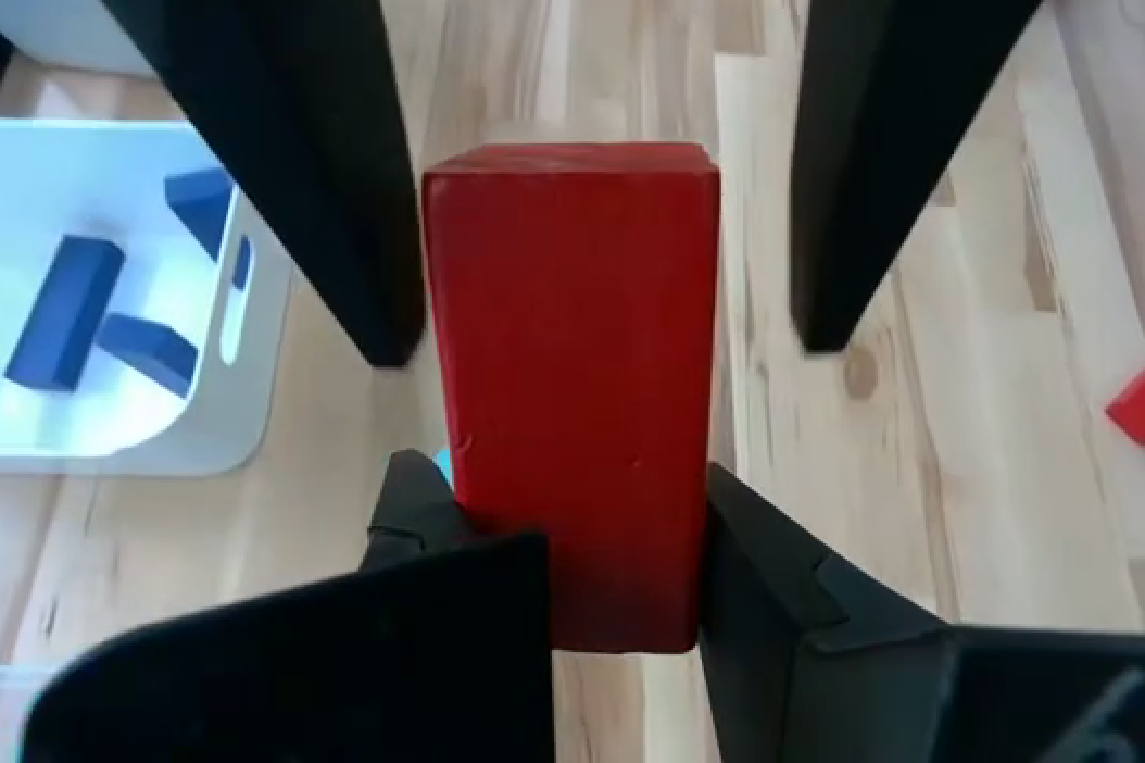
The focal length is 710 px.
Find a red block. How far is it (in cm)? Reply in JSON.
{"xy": [572, 394], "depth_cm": 7.6}
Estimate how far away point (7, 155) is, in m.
0.307
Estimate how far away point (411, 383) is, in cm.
34.4
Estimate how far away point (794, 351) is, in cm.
35.8
